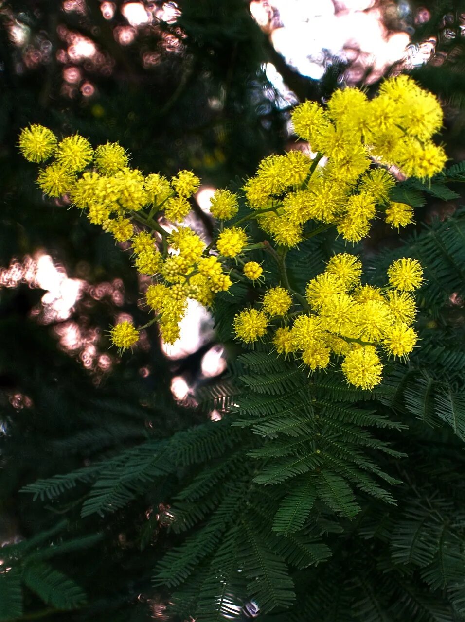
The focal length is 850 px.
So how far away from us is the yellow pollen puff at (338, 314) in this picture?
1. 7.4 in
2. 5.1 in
1
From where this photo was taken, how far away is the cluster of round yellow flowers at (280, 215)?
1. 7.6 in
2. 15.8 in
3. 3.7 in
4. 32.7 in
1
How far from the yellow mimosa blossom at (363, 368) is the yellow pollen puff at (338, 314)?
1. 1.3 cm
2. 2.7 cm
1
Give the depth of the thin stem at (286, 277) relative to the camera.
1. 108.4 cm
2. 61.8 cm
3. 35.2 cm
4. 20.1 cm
4
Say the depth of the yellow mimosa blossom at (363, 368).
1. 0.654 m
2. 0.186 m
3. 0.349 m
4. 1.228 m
2
